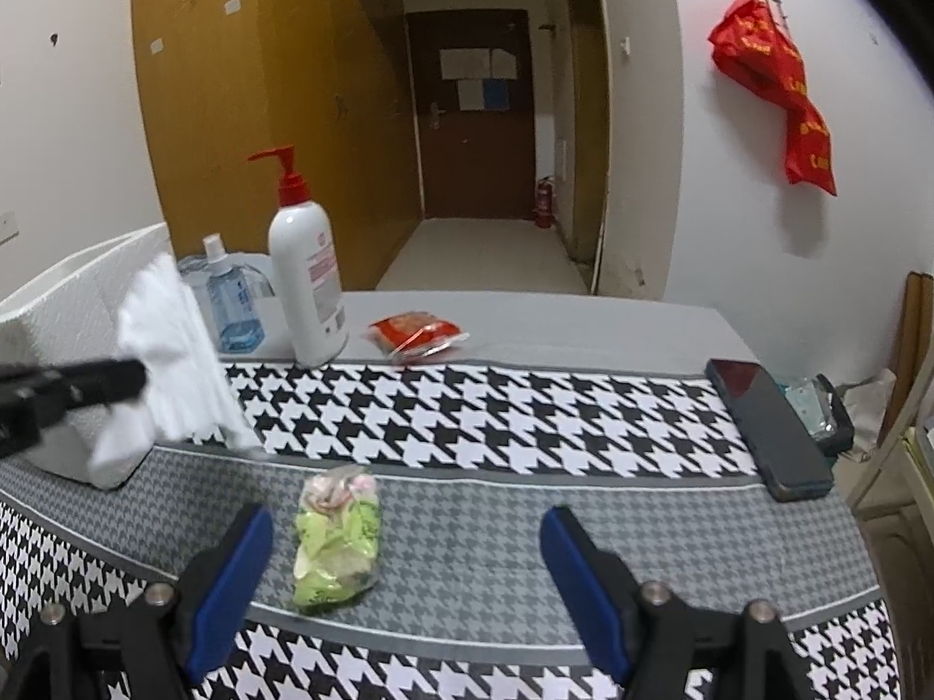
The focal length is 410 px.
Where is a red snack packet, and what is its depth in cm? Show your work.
Location: (410, 335)
Edge pixels: (380, 345), (454, 324)
Apparent span = sqrt((454 - 380)**2 + (345 - 324)**2) = 77 px
True span ~ 6.9 cm
Distance = focal length * true span / apparent span = 410 * 6.9 / 77 = 36.7 cm
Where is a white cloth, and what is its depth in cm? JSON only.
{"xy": [189, 396], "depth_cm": 17.2}
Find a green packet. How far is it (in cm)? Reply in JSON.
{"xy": [339, 520], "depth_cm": 20.9}
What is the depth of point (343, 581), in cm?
18.2
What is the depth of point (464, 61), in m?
2.587
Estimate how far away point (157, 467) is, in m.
0.286
